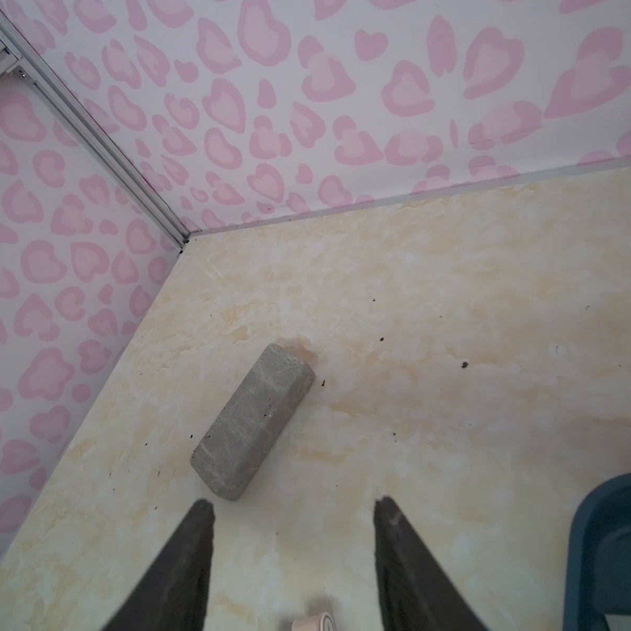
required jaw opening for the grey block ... 0.070 m
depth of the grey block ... 0.378 m
